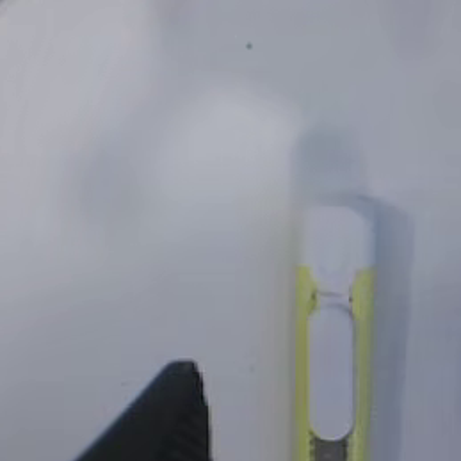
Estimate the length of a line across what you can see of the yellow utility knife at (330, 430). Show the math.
Actual size ≈ 1.4 cm
Edges: (296, 430), (367, 432)
Apparent size = √((367 − 296)² + (432 − 430)²) = 71 px
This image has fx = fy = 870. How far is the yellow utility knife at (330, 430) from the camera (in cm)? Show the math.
Depth = focal length × actual size ÷ apparent size = 870 × 1.4 ÷ 71 = 17.2 cm
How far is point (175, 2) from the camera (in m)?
0.17
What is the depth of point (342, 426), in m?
0.17
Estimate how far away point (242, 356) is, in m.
0.18
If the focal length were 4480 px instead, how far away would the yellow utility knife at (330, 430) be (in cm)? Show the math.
Depth = focal length × actual size ÷ apparent size = 4480 × 1.4 ÷ 71 = 88.3 cm
